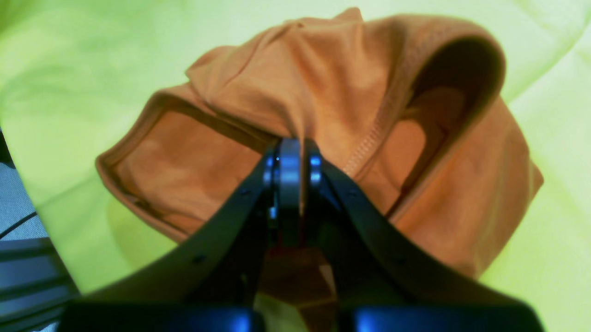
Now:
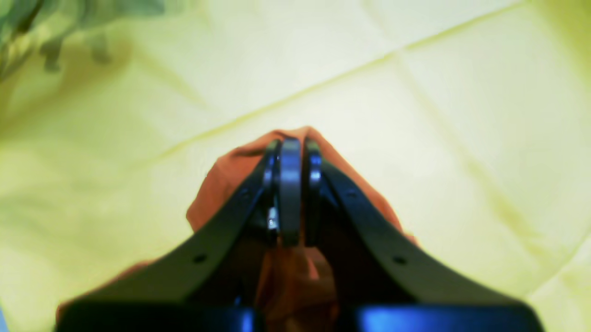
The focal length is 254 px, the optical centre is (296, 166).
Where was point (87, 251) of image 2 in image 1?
[123, 107]
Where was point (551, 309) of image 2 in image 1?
[580, 94]
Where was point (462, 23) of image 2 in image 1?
out of view
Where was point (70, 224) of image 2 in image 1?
[100, 86]
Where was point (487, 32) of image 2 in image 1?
out of view
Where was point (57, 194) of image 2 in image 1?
[78, 61]
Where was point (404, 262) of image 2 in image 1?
on the gripper
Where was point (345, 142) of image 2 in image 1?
out of view
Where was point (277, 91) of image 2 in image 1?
out of view
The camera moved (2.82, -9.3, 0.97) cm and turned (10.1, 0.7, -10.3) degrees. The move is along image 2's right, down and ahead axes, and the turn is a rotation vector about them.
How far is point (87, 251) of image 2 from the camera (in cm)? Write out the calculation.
Match in image 1: (123, 107)
Lens distortion: small
Without the rotation = (123, 107) rotated by (-10.1, -0.7, 10.3) degrees = (134, 123)
Parallax in y = 123 - 251 = -128 px
Pixels from centre = 123 - 166 = -43 px
Depth = (focal length × move down - pixels from centre × move ahead) / parallax = (254 × (-9.3) - (-43) × 0.97) / (-128) = (-2362.2 - (-41.71)) / (-128) = -2320.49 / (-128) = 18.1 cm
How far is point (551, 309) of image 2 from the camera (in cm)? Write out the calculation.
Match in image 1: (580, 94)
Lens distortion: too large to triangulate
Estimated depth ≈ 19.3 cm
